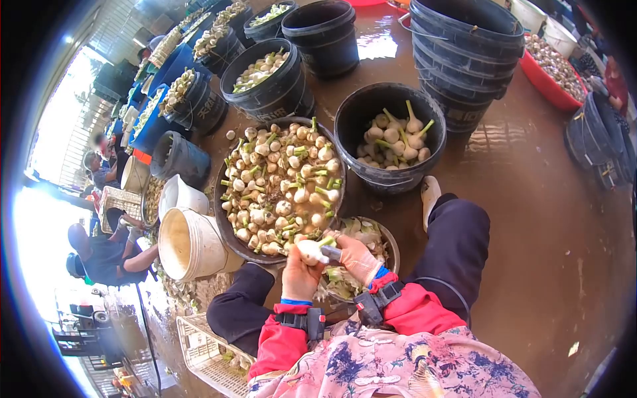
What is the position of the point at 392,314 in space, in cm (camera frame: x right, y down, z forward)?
(10.4, 20.8, 34.2)

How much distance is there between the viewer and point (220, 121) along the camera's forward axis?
1247 mm

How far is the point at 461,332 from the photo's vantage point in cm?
25.2

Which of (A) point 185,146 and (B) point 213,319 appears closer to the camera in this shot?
(B) point 213,319

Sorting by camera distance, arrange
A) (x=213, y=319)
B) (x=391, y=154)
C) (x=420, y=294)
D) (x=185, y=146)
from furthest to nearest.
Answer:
(x=185, y=146) > (x=391, y=154) > (x=213, y=319) > (x=420, y=294)

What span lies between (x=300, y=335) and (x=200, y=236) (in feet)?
1.846

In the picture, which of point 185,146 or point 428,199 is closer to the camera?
point 428,199

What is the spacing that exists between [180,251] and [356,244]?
0.936 meters

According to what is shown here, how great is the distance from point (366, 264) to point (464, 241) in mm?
195

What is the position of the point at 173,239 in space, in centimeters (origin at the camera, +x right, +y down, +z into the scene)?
(-83.3, 17.7, 78.8)

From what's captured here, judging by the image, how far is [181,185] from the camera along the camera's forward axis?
902mm

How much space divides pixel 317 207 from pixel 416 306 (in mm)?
507

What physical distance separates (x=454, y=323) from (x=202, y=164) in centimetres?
144.7

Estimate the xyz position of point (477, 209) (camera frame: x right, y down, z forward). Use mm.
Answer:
(262, 9, 323)

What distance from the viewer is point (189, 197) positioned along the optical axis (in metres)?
0.976

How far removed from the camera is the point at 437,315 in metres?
0.294

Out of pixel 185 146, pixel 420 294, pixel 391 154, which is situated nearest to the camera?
pixel 420 294

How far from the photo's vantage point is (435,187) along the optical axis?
0.784 metres

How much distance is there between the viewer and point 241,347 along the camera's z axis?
1.345 ft

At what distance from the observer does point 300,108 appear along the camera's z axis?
863 mm

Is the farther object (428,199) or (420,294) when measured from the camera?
(428,199)

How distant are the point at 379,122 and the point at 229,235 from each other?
77.0 cm

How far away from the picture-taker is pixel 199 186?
3.595 feet
